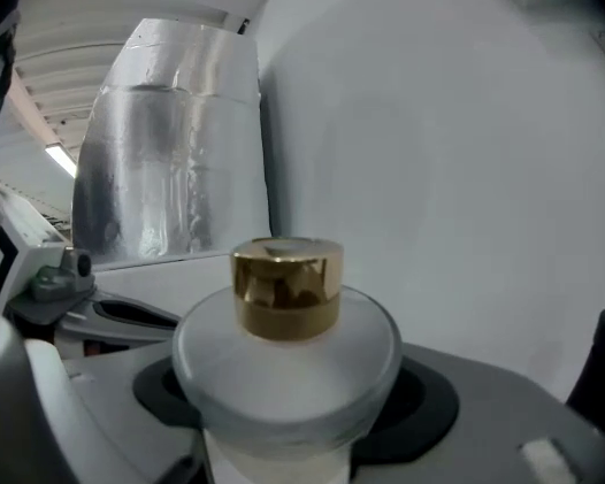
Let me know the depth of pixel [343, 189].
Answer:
It's roughly 28.9 cm from the lens.
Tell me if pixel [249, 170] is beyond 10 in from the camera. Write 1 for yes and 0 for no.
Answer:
1
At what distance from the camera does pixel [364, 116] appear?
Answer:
24.4 cm.
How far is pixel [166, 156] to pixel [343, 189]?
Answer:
roughly 31.2 cm
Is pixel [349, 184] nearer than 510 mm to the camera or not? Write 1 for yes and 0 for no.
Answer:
1
